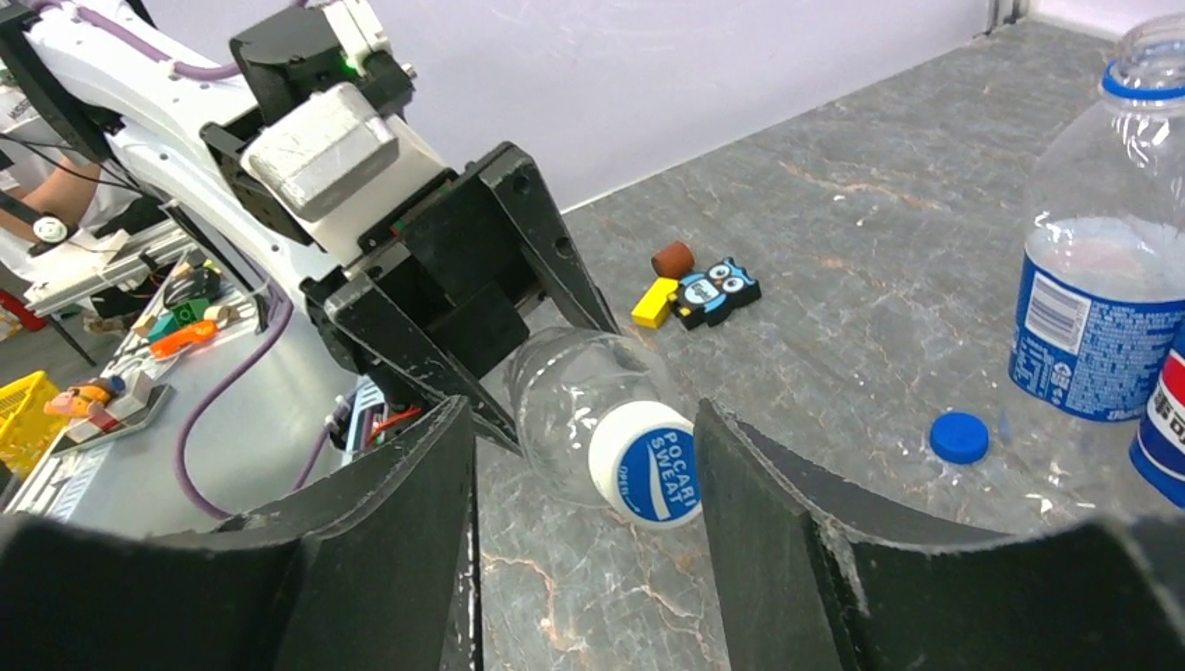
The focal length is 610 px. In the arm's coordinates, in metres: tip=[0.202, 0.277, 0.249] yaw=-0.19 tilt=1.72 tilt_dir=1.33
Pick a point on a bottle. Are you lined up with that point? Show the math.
Bottle: pixel (602, 422)
Where the gripper would land if lowered straight down: (602, 443)
Gap right in the picture ~ -0.001 m
Gap up in the picture ~ 0.010 m
Picture right, in the arm's axes = (cos(yaw), sin(yaw)) = (cos(-0.19), sin(-0.19)) = (0.982, -0.189)
Picture up, in the arm's axes = (-sin(yaw), cos(yaw)) = (0.189, 0.982)
Move = gap right * picture right + gap up * picture up = -0.001 * (0.982, -0.189) + 0.010 * (0.189, 0.982) = (0.001, 0.010) m
Target = tip + move = (0.202, 0.277) + (0.001, 0.010) = (0.203, 0.287) m
Distance to move = sqrt(0.001**2 + 0.010**2) = 0.010 m
Lined up (within 0.02 m)? 0.010 < 0.02, so yes
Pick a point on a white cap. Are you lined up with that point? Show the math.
White cap: pixel (639, 446)
Where the gripper would land if lowered straight down: (602, 443)
Gap right in the picture ~ 0.010 m
Gap up in the picture ~ -0.005 m
Picture right, in the arm's axes = (cos(yaw), sin(yaw)) = (cos(-0.19), sin(-0.19)) = (0.982, -0.189)
Picture up, in the arm's axes = (-sin(yaw), cos(yaw)) = (0.189, 0.982)
Move = gap right * picture right + gap up * picture up = 0.010 * (0.982, -0.189) + (-0.005) * (0.189, 0.982) = (0.009, -0.007) m
Target = tip + move = (0.202, 0.277) + (0.009, -0.007) = (0.211, 0.270) m
Distance to move = sqrt(0.009**2 + (-0.007)**2) = 0.011 m
Lined up (within 0.02 m)? 0.011 < 0.02, so yes
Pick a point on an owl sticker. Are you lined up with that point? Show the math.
Owl sticker: pixel (721, 290)
Where the gripper would land if lowered straight down: (602, 443)
Gap right in the picture ~ 0.042 m
Gap up in the picture ~ 0.304 m
Picture right, in the arm's axes = (cos(yaw), sin(yaw)) = (cos(-0.19), sin(-0.19)) = (0.982, -0.189)
Picture up, in the arm's axes = (-sin(yaw), cos(yaw)) = (0.189, 0.982)
Move = gap right * picture right + gap up * picture up = 0.042 * (0.982, -0.189) + 0.304 * (0.189, 0.982) = (0.099, 0.291) m
Target = tip + move = (0.202, 0.277) + (0.099, 0.291) = (0.301, 0.568) m
Distance to move = sqrt(0.099**2 + 0.291**2) = 0.307 m
Lined up (within 0.02 m)? 0.307 >= 0.02, so no
